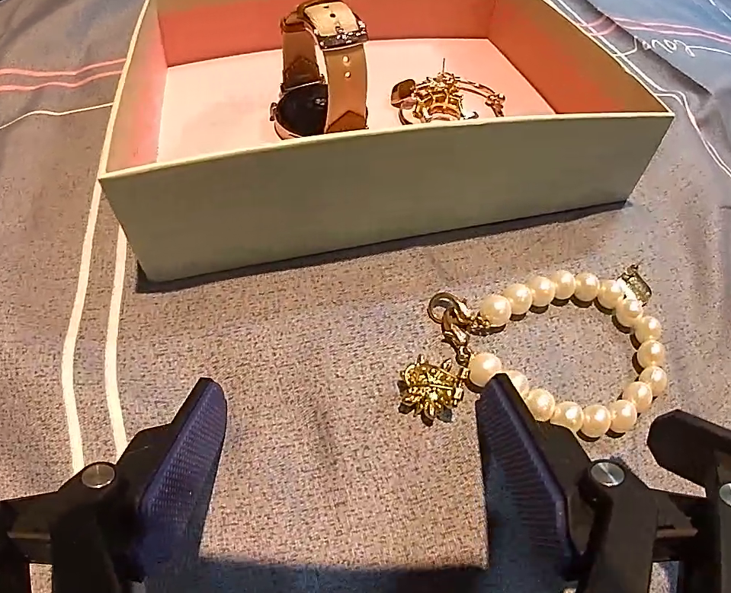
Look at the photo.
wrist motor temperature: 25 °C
Q: How long would a straight line from the gold charm located at 430,388 to the open box located at 380,198 be? No need to be exact.
A: 2 inches
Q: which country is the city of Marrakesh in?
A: Marrakesh is in Morocco.
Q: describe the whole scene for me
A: A gripper's two jaws are over a grey striped fabric, with a bracelet of white pearl-like beads and a gold flower charm lying near the right jaw. Behind it is an open box, pale green outside and pink inside. The box holds a watch with a tan strap and a gold-toned piece of jewelry.
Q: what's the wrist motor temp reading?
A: The wrist motor temperature reads 25 °C.
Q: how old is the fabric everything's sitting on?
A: Can't tell from a photo.
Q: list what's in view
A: Open box, watch, gold-toned jewelry, pearl-like bracelet, striped fabric, gripper jaws.
